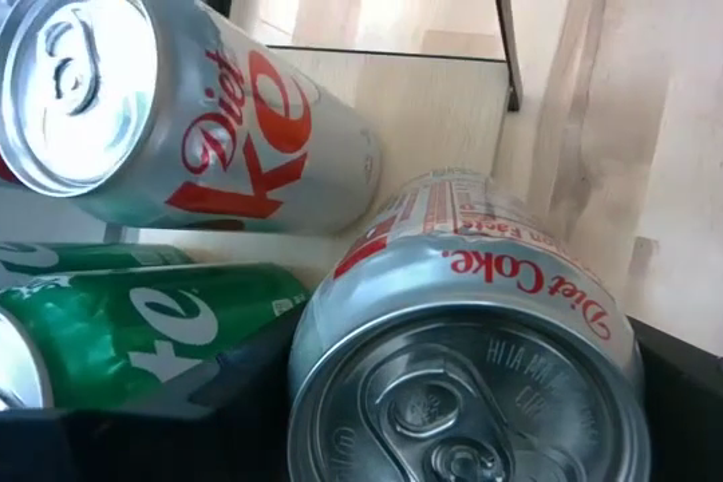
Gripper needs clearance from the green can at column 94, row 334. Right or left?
right

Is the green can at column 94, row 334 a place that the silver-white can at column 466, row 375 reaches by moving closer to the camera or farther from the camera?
farther

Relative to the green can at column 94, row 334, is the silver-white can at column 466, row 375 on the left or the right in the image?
right

